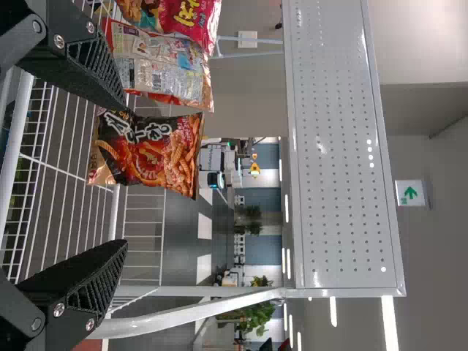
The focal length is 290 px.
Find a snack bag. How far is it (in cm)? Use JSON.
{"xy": [151, 151], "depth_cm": 49.9}
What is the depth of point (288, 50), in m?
0.63
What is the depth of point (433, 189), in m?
2.36
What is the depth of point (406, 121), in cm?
212.4
